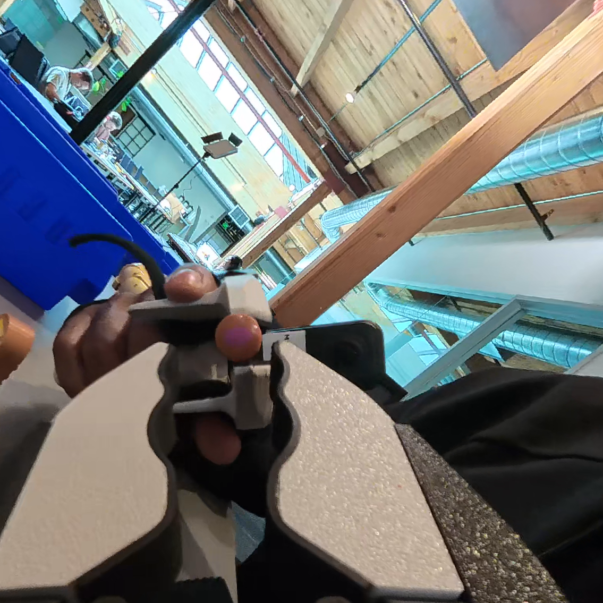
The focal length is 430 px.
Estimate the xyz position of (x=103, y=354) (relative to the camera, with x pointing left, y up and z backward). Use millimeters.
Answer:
(103, -28, -205)

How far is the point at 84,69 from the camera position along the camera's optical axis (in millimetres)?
4544

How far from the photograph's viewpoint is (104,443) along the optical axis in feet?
0.254

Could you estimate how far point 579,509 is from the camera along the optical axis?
0.923 ft

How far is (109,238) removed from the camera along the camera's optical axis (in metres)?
0.285

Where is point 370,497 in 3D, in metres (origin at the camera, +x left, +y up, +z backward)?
(-0.012, -0.035, -0.074)

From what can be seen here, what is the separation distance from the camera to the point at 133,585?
5.8 cm

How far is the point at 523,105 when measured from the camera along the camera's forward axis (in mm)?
1990

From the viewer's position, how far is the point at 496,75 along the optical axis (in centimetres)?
351.2

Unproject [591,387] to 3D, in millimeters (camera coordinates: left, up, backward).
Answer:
(-228, -76, -385)

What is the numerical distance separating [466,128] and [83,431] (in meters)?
2.223

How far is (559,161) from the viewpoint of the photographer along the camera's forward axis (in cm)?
262.8

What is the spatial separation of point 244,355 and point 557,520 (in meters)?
0.257

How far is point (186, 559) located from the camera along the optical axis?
24.3 cm

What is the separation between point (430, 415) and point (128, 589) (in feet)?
1.213

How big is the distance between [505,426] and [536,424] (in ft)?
0.068
